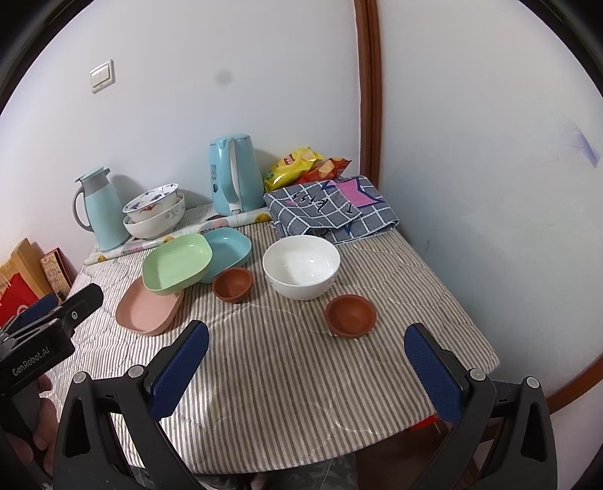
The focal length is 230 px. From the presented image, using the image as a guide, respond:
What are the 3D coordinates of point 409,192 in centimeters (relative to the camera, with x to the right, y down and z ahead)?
(29.8, -18.4, 60.4)

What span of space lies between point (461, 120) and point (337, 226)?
368 mm

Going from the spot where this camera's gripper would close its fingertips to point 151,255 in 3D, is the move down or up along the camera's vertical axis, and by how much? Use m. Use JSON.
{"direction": "up", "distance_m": 0.039}

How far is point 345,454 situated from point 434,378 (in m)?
0.218

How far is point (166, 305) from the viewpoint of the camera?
1.175ft

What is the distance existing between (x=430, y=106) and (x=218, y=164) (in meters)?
0.531

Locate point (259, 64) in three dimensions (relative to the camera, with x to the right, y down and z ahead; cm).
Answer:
(-13.3, -54.3, 47.9)

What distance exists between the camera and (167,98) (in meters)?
0.458

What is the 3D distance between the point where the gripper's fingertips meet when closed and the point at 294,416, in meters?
0.189

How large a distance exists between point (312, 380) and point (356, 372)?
59 millimetres

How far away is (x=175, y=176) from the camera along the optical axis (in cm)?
60.3

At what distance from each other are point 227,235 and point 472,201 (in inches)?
21.27

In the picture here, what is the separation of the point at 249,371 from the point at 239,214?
0.377 meters

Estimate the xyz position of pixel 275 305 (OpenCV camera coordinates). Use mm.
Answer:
(-50, 79, 367)

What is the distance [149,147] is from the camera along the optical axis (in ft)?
1.705

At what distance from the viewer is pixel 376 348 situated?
0.299 metres

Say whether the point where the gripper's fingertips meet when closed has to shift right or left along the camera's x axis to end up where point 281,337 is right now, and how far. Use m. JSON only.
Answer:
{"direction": "left", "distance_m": 0.036}

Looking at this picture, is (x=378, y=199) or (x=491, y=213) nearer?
(x=491, y=213)

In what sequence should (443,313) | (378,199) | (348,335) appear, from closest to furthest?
(348,335) → (443,313) → (378,199)

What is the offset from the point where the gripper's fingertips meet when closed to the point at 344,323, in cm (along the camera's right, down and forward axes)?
(5.5, 6.1, 19.7)

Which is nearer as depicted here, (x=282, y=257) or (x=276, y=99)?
(x=282, y=257)

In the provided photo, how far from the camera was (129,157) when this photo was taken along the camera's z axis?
0.512 metres

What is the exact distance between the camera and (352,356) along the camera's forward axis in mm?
293

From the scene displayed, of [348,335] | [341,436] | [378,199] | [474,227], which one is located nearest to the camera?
[341,436]

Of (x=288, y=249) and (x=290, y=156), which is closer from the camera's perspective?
(x=288, y=249)

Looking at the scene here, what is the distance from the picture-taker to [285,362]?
0.291 m

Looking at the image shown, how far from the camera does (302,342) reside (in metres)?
0.314
